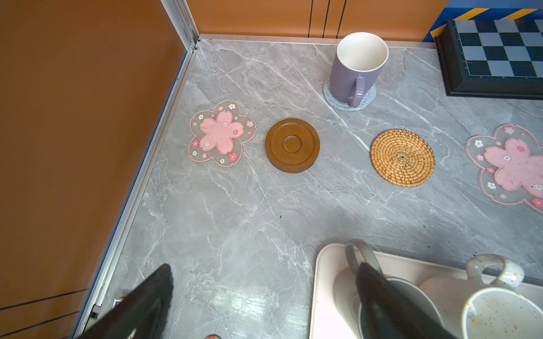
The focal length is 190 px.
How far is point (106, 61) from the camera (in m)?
0.356
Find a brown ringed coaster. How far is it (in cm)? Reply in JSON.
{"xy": [402, 154], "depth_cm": 35.4}
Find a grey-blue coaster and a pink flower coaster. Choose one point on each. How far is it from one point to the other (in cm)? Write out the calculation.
Grey-blue coaster: at (334, 102), depth ≈ 40.6 cm
Pink flower coaster: at (221, 128), depth ≈ 42.0 cm
Offset across the image ≈ 25.0 cm
Depth offset = 42.0 − 40.6 = 1.4 cm
Total distance = √(offset across the image² + depth offset²) = √(25.0² + 1.4²) = 25.0 cm
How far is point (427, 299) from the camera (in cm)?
19.0
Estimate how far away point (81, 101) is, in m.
0.323
